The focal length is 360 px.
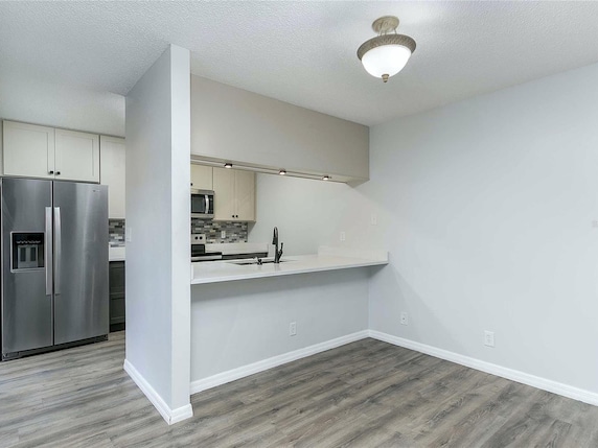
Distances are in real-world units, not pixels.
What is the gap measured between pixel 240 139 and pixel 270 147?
1.02 ft

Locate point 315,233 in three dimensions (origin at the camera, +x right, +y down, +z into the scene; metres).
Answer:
(0.21, 0.12, 4.75)

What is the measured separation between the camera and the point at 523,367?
9.60 feet

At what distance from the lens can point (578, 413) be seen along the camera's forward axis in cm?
245

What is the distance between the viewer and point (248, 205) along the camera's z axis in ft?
19.3

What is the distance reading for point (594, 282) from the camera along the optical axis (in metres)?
2.58

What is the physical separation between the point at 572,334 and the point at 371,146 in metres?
2.51

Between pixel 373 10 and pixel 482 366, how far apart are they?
292cm

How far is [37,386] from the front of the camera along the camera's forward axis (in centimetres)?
282

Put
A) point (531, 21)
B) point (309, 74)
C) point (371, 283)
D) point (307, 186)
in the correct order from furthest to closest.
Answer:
point (307, 186) > point (371, 283) > point (309, 74) > point (531, 21)

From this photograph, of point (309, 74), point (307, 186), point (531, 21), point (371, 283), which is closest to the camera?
point (531, 21)

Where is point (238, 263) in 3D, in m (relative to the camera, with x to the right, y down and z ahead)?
(-0.64, 0.42, 3.79)

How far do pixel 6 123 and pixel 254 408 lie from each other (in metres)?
3.76

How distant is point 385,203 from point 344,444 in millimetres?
2483

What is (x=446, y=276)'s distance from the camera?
3.42 meters

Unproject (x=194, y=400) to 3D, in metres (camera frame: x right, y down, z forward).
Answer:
(-0.75, 1.27, 2.59)

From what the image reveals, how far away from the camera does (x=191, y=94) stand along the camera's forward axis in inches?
105

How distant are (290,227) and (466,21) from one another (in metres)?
3.51

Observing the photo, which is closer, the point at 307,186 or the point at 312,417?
the point at 312,417

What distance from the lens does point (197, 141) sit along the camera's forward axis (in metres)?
2.70

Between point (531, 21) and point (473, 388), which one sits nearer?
point (531, 21)

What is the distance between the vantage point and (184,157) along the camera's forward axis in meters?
2.36
